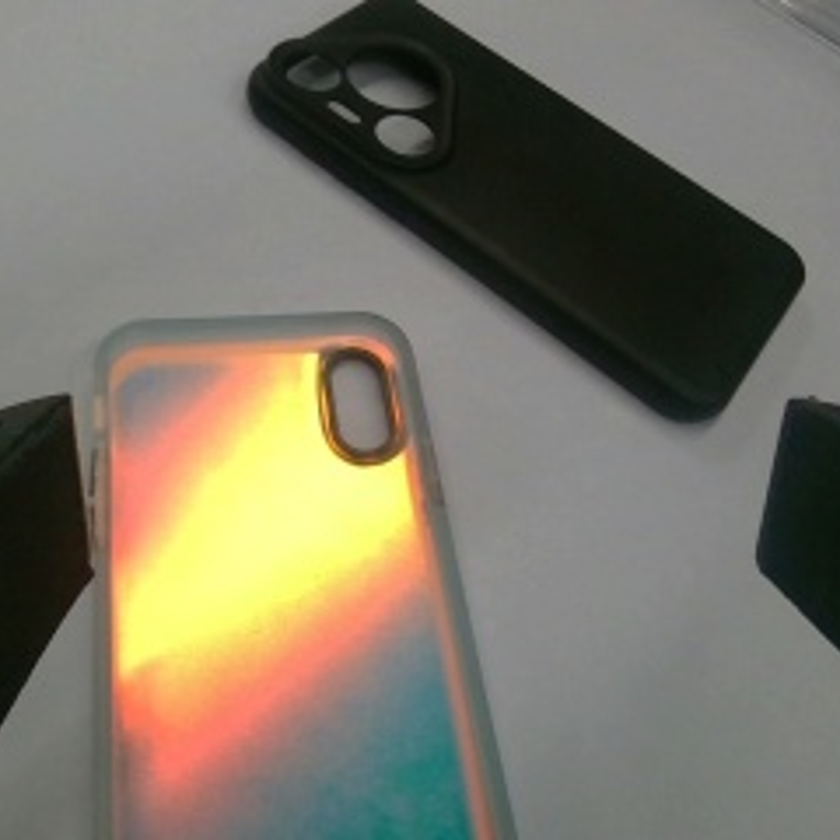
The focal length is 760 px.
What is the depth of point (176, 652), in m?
0.153
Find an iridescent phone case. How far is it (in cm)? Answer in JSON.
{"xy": [299, 726], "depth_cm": 15.0}
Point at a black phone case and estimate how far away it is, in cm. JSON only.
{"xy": [628, 260], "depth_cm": 21.2}
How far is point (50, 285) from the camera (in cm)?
19.0
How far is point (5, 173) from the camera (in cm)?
20.5
